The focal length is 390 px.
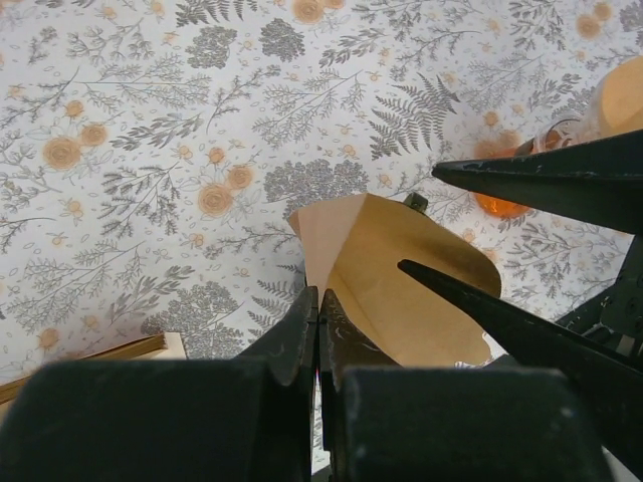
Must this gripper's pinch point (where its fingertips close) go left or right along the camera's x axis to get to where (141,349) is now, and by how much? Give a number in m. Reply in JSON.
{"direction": "left", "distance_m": 0.179}

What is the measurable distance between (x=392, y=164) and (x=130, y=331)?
37.3cm

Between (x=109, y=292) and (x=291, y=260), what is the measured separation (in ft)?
0.68

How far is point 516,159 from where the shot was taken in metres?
0.13

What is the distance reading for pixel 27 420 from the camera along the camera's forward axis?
31mm

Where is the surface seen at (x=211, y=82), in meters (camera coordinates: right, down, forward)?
(-0.140, -0.203, 0.488)

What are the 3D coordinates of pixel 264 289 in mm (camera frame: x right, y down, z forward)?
(-69, 53, 462)

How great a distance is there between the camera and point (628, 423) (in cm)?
9.3

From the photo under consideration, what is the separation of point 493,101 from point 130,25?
1.607 feet

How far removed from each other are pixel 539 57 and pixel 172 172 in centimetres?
54.1

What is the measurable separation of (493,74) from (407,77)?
0.13 metres

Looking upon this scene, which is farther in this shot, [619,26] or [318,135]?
[619,26]

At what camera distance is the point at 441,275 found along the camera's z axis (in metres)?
0.14

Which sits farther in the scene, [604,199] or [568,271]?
[568,271]

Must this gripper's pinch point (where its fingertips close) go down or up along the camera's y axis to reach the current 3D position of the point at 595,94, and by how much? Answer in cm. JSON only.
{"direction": "up", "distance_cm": 14.3}

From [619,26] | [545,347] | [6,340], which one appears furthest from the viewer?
[619,26]

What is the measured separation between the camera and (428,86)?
534mm

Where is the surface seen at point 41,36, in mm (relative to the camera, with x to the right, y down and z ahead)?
(-337, -249, 465)

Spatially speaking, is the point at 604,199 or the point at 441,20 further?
the point at 441,20

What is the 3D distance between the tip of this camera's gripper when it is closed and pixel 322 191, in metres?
0.35

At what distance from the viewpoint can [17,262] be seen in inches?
16.78

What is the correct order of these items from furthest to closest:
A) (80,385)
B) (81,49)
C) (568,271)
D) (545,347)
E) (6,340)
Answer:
(568,271) → (81,49) → (6,340) → (545,347) → (80,385)

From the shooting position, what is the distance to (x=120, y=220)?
1.472 ft

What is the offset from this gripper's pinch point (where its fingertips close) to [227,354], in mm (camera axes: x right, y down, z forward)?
(-107, 107, 296)

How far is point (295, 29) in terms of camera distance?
51.6 centimetres

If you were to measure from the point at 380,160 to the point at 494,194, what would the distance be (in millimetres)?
361

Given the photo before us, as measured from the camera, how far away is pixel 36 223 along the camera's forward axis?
17.12 inches
